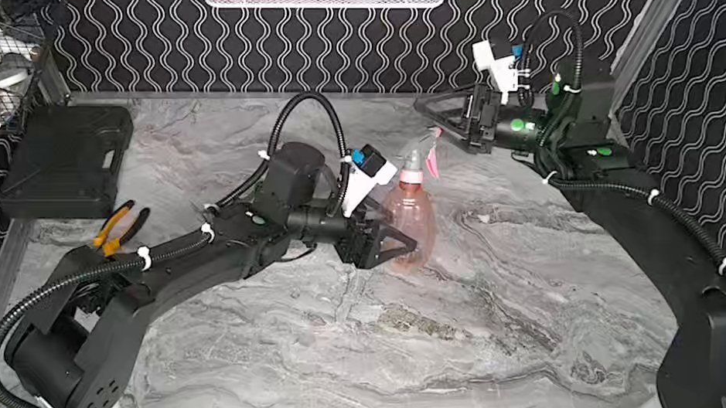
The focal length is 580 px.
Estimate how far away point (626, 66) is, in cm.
117.3
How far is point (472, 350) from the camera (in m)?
0.889
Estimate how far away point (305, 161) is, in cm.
69.4
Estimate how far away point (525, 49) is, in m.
0.732
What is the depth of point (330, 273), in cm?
96.8
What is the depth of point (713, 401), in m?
0.453
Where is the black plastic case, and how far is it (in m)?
(68, 159), 1.058 m
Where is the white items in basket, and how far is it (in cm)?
(2, 66), 88.5 cm
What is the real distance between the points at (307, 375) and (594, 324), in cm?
46.3
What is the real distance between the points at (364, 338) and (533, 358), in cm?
25.9
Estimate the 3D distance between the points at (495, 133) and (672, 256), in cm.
25.3
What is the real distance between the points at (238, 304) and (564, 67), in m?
0.598
